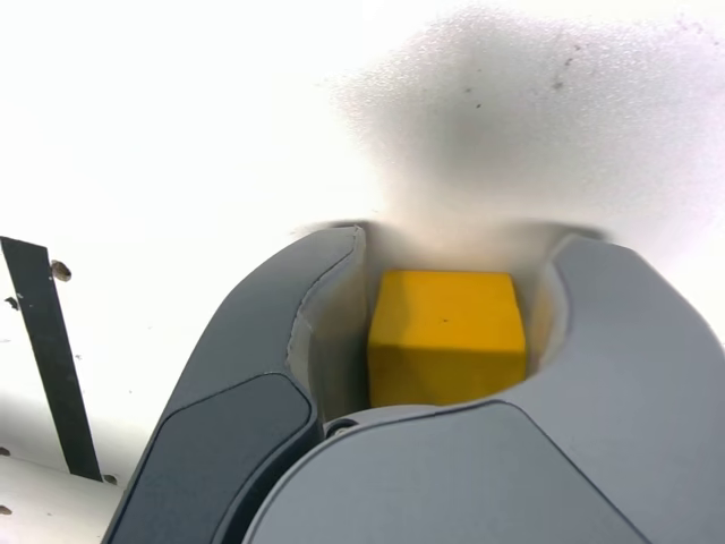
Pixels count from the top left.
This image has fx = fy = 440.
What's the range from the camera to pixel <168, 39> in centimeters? 12.3 cm.
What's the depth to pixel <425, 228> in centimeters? 13.8 cm.
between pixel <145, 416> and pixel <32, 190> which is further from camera Pixel <145, 416>.
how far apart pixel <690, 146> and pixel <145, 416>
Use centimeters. 23.4 cm.
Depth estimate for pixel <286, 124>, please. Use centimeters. 13.0 cm.
